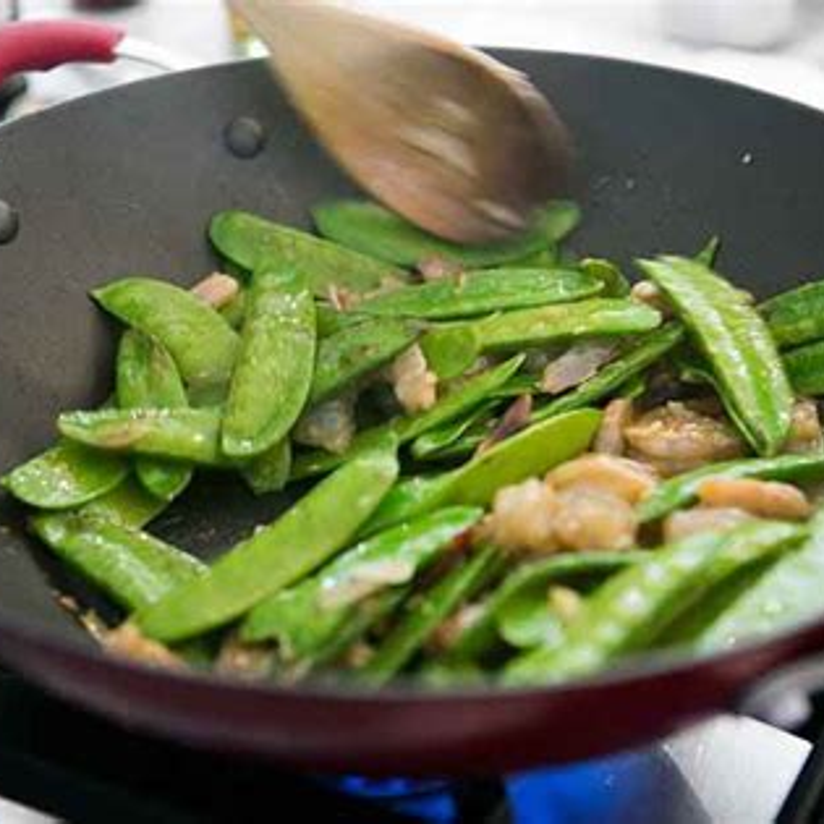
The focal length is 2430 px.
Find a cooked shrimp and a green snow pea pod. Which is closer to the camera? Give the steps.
Cooked shrimp: pixel (681, 438), depth ≈ 67.8 cm
Green snow pea pod: pixel (650, 600), depth ≈ 55.9 cm
Comparison: 55.9 < 67.8
Answer: green snow pea pod
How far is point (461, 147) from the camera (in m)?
0.733
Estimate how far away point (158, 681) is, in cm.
50.3
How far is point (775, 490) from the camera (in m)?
0.625
